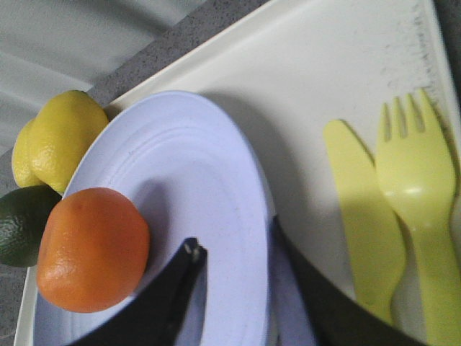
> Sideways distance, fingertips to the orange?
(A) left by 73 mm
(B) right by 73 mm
A
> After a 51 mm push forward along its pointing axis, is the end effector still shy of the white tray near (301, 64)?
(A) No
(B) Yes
B
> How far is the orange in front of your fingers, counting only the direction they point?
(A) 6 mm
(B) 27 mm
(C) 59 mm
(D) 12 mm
C
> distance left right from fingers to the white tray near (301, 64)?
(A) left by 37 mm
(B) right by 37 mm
B
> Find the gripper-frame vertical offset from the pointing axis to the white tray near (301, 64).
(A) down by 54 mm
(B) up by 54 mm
B
